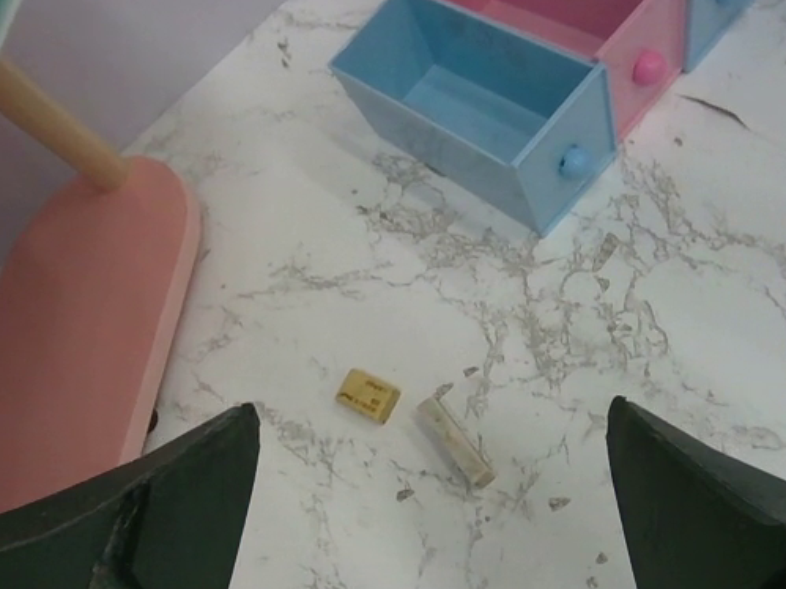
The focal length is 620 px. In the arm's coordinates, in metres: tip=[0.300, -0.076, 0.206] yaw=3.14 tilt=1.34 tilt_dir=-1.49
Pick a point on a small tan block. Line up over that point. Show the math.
Small tan block: at (367, 394)
Spot straight below the gripper: (566, 531)
Gap right in the image ≈ -0.106 m
Gap up in the image ≈ 0.081 m
Image right, in the arm's axes = (cos(yaw), sin(yaw)) = (cos(3.14), sin(3.14)) = (-1.000, 0.002)
Image up, in the arm's axes = (-sin(yaw), cos(yaw)) = (-0.002, -1.000)
Move = gap right * image right + gap up * image up = -0.106 * (-1.000, 0.002) + 0.081 * (-0.002, -1.000) = (0.106, -0.081) m
Goal = tip + move = (0.300, -0.076) + (0.106, -0.081) = (0.406, -0.157) m
Length of the move = sqrt(0.106^2 + (-0.081)^2) = 0.133 m
Lined up before the move (within 0.02 m)? 0.133 >= 0.02, so no
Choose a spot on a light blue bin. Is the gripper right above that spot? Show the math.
Light blue bin: at (507, 114)
Spot straight below the gripper: (566, 531)
Gap right in the image ≈ -0.011 m
Gap up in the image ≈ 0.274 m
Image right, in the arm's axes = (cos(yaw), sin(yaw)) = (cos(3.14), sin(3.14)) = (-1.000, 0.002)
Image up, in the arm's axes = (-sin(yaw), cos(yaw)) = (-0.002, -1.000)
Move = gap right * image right + gap up * image up = -0.011 * (-1.000, 0.002) + 0.274 * (-0.002, -1.000) = (0.010, -0.274) m
Goal = tip + move = (0.300, -0.076) + (0.010, -0.274) = (0.310, -0.350) m
Length of the move = sqrt(0.010^2 + (-0.274)^2) = 0.274 m
Lined up (within 0.02 m)? 0.274 >= 0.02, so no
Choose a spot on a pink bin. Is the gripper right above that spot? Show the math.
Pink bin: at (633, 38)
Spot straight below the gripper: (566, 531)
Gap right in the image ≈ 0.073 m
Gap up in the image ≈ 0.243 m
Image right, in the arm's axes = (cos(yaw), sin(yaw)) = (cos(3.14), sin(3.14)) = (-1.000, 0.002)
Image up, in the arm's axes = (-sin(yaw), cos(yaw)) = (-0.002, -1.000)
Move = gap right * image right + gap up * image up = 0.073 * (-1.000, 0.002) + 0.243 * (-0.002, -1.000) = (-0.073, -0.243) m
Goal = tip + move = (0.300, -0.076) + (-0.073, -0.243) = (0.227, -0.319) m
Length of the move = sqrt((-0.073)^2 + (-0.243)^2) = 0.254 m
Lined up (within 0.02 m)? 0.254 >= 0.02, so no
